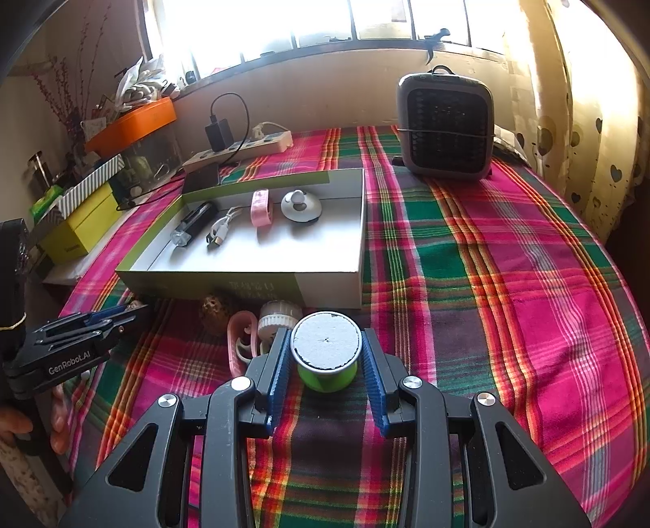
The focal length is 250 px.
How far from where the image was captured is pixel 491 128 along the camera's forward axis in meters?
0.201

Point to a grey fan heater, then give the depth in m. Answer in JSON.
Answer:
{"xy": [445, 126], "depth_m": 0.222}

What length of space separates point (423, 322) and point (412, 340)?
0.050 ft

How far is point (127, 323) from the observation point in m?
0.143

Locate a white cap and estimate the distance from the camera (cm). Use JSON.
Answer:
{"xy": [280, 319], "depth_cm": 13.9}

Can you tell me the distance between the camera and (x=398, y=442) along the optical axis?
0.330ft

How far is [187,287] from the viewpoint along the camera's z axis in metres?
0.180

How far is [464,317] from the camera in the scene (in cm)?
14.5

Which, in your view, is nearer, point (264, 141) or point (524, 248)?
point (524, 248)

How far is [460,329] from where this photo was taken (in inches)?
5.51

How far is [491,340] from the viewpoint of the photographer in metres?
0.129

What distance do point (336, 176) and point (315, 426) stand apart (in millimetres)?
225

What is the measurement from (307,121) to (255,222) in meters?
0.437

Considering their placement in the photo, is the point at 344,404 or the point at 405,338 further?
the point at 405,338

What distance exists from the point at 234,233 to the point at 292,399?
187 millimetres

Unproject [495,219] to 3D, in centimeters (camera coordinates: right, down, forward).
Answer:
(17.8, -5.4, 20.9)

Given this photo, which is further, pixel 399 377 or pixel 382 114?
pixel 382 114

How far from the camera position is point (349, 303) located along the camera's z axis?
16.1cm

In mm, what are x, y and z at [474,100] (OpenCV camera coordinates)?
(165, -188, 187)
